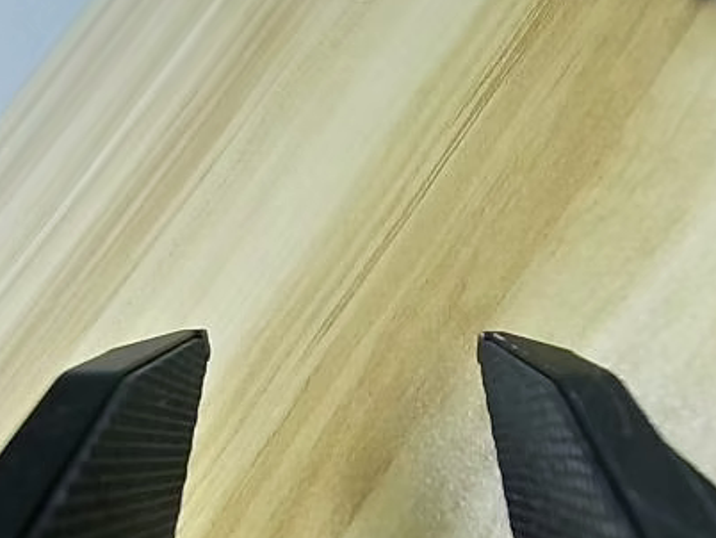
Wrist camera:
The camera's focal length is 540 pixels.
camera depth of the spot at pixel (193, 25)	14 inches
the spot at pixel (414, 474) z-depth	5 inches
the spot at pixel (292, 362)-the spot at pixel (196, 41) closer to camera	the spot at pixel (292, 362)
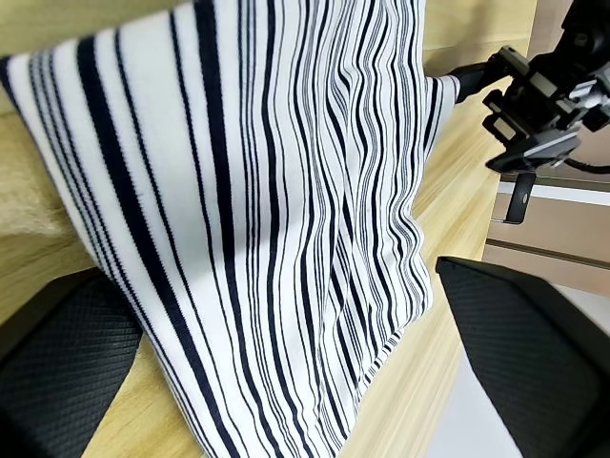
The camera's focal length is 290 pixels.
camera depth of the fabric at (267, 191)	5 inches
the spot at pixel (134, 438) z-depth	4 inches
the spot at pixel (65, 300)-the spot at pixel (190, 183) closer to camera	the spot at pixel (65, 300)
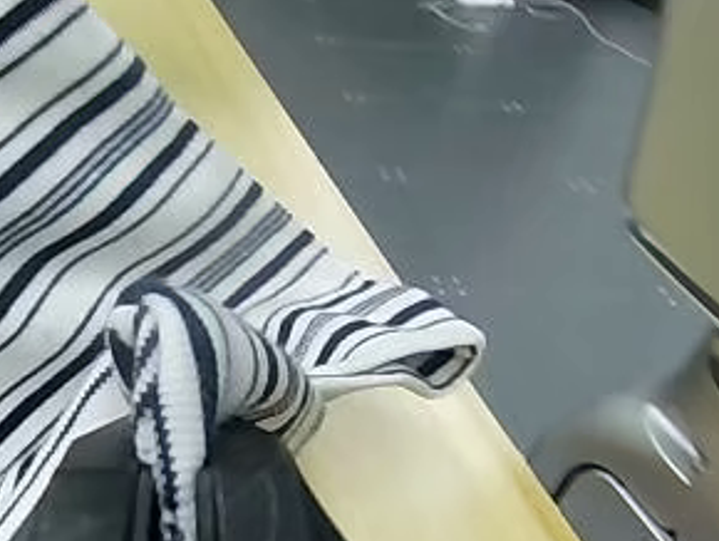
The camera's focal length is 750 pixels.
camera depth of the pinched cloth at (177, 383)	3 inches
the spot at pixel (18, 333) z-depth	5 inches
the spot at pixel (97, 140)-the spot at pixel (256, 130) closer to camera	the spot at pixel (97, 140)
